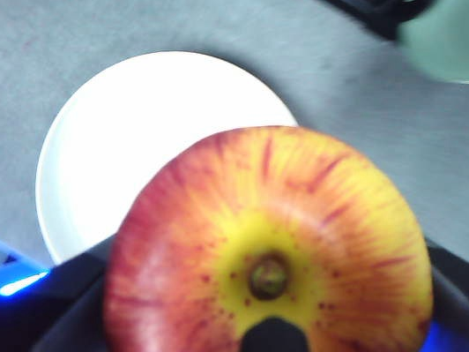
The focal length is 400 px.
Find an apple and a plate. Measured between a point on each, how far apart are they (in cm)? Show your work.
Apple: pixel (265, 223), depth ≈ 8.5 cm
Plate: pixel (152, 104), depth ≈ 31.9 cm
Difference across the image ≈ 10.3 cm
Depth difference = 31.9 - 8.5 = 23.4 cm
Straight-line distance = √(difference across the image² + depth difference²) = √(10.3² + 23.4²) = 25.6 cm
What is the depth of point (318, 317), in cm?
8.3
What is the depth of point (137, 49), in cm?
32.6
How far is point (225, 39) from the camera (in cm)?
33.0
